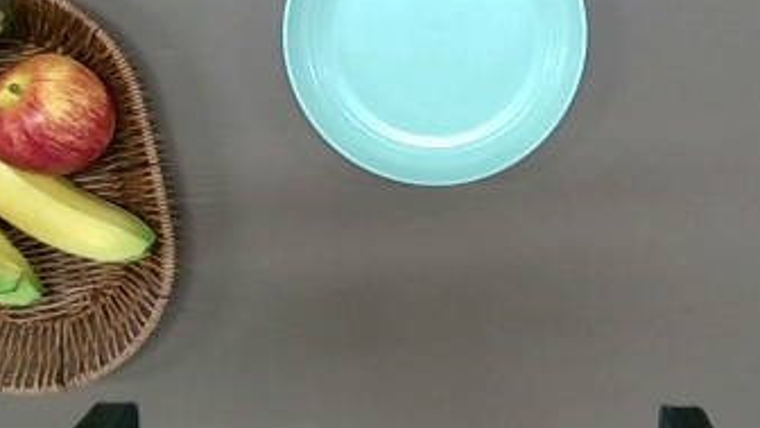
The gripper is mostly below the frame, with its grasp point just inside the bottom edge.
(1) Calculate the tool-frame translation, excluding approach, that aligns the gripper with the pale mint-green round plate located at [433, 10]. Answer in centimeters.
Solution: 0.7 left and 8.0 up
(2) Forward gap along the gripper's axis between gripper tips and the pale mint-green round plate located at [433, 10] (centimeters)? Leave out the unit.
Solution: 43.4
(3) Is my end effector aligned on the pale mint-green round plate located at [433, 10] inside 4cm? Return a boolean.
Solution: false
